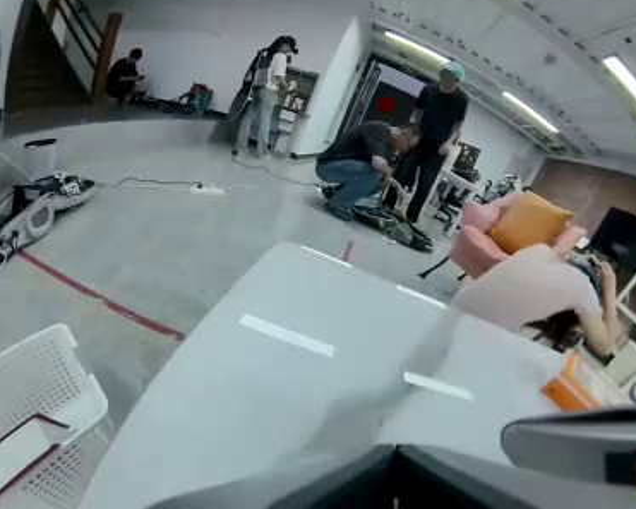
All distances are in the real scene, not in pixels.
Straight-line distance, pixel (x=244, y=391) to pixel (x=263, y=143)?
around 3.49m
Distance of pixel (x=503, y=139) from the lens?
around 4.54m
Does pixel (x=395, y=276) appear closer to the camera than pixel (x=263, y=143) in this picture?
yes
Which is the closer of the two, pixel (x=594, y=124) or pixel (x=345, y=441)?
pixel (x=345, y=441)
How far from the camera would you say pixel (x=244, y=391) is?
around 0.21m
